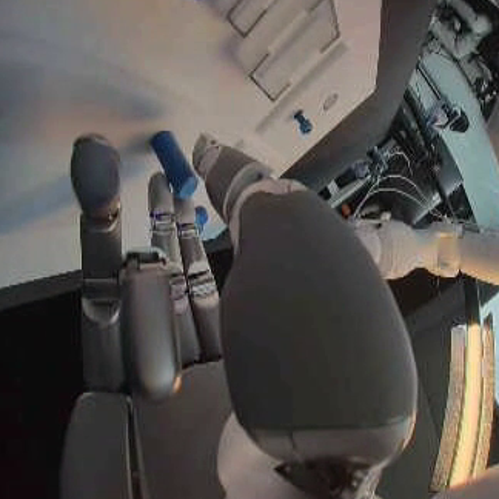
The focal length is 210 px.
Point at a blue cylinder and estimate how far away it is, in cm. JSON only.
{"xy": [177, 170], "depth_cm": 12.2}
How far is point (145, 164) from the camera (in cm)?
15.7
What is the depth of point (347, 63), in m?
0.177
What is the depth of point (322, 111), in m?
0.231
